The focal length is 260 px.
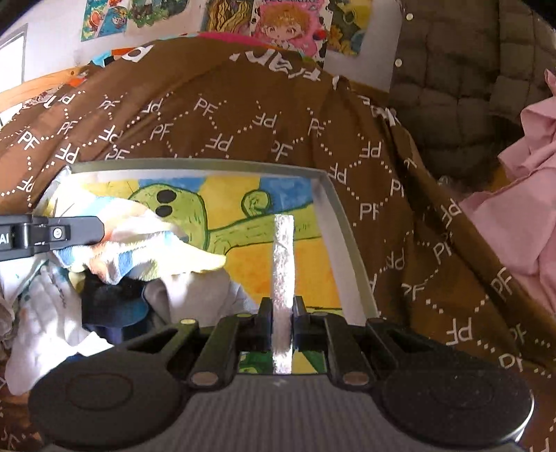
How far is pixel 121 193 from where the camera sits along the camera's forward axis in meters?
0.274

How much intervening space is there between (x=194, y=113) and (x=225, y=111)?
1.82 inches

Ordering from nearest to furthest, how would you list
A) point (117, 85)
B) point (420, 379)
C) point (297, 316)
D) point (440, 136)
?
point (420, 379)
point (297, 316)
point (117, 85)
point (440, 136)

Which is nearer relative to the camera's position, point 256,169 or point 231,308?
point 231,308

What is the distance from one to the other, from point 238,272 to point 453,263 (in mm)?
229

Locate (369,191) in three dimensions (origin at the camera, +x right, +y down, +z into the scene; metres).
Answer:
(0.123, -0.070, 0.341)

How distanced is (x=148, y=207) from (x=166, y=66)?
0.929 feet

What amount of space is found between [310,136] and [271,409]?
36.0 cm

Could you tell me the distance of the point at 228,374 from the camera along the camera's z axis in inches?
2.28

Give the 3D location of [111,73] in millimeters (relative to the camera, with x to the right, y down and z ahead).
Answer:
(-315, -310, 321)

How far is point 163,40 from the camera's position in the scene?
37.9 cm

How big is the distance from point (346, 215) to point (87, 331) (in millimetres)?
305

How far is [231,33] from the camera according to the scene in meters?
0.428

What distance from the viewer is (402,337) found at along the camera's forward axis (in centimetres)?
7.5

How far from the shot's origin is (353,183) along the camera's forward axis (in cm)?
34.7

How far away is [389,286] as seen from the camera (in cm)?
26.2

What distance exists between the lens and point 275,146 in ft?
1.105

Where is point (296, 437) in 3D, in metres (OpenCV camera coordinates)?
(0.003, 0.037, 0.038)

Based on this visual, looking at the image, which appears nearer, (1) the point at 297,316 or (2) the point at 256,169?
(1) the point at 297,316

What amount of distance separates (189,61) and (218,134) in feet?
0.611

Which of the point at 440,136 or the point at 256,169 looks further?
the point at 440,136

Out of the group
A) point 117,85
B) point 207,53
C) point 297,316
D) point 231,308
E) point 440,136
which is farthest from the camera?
point 440,136

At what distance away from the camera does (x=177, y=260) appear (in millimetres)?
143
